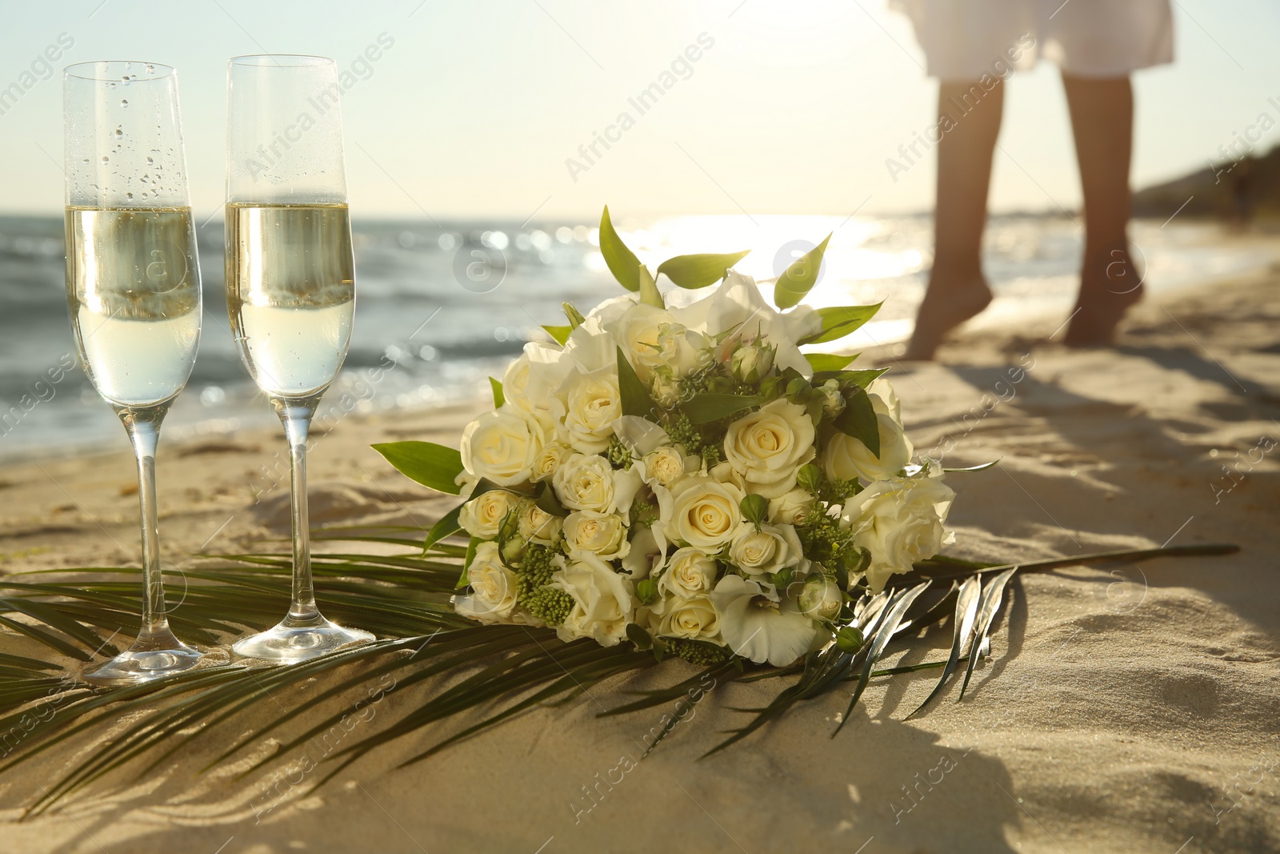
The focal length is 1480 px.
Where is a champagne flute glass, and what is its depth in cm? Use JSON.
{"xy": [134, 292], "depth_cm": 53.5}
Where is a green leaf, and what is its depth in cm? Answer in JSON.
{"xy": [958, 635], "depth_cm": 56.6}
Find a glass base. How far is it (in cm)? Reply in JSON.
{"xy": [298, 640], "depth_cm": 56.6}
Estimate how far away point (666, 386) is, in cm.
54.9
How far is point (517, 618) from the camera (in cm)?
56.5
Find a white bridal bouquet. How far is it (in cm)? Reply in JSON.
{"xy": [691, 474], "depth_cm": 54.6}
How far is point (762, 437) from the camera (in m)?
0.540
